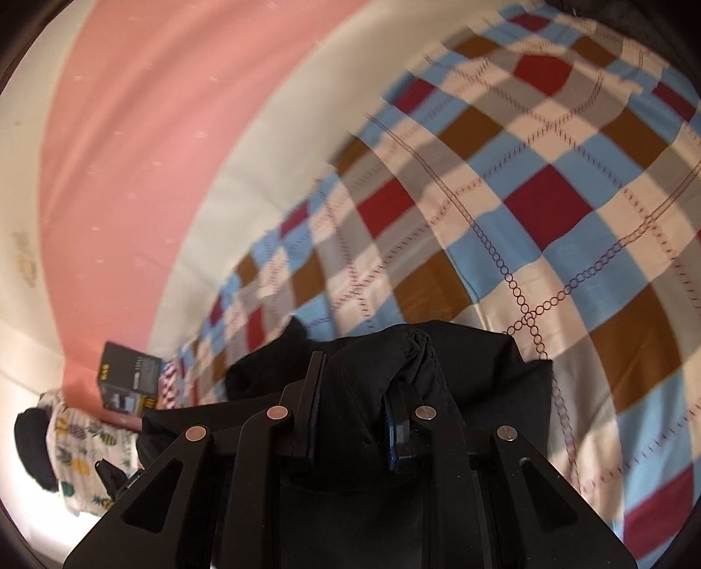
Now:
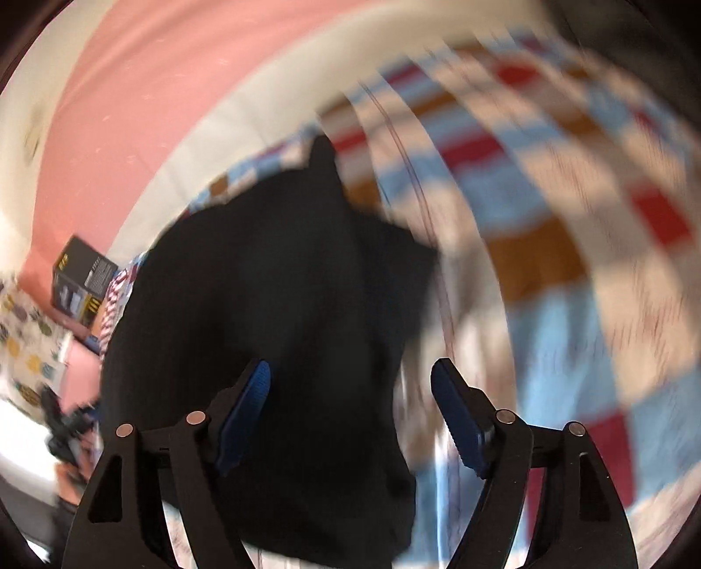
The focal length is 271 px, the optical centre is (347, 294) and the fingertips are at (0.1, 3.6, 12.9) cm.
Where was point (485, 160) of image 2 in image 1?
[555, 206]
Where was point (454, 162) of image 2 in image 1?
[522, 212]
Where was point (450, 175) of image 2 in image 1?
[527, 235]
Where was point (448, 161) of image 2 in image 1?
[515, 212]
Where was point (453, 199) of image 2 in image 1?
[542, 273]
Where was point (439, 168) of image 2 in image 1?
[510, 224]
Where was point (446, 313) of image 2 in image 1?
[568, 430]
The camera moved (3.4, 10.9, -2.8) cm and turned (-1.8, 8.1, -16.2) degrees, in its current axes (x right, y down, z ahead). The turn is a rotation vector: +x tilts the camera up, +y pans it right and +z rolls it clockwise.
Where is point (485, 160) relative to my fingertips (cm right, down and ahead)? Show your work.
Match in image 1: (555, 206)
Lens distortion: too large to triangulate
Depth by eye ≈ 21.0 cm
Right of the camera ≈ 13.1 cm
Down from the camera ≈ -12.8 cm
From the fingertips = (right, down, depth) − fingertips = (13.1, -12.8, 21.0) − (0.1, 3.6, 12.9) = (13.0, -16.4, 8.1) cm
Is that point where the fingertips would close? no
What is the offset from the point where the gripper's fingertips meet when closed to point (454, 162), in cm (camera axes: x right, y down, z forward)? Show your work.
Match in image 1: (522, 212)
Lens distortion: too large to triangulate
Depth by eye ≈ 23.1 cm
Right of the camera ≈ 10.7 cm
Down from the camera ≈ -13.2 cm
From the fingertips = (right, down, depth) − fingertips = (10.7, -13.2, 23.1) − (0.1, 3.6, 12.9) = (10.6, -16.8, 10.2) cm
Is that point where the fingertips would close? no
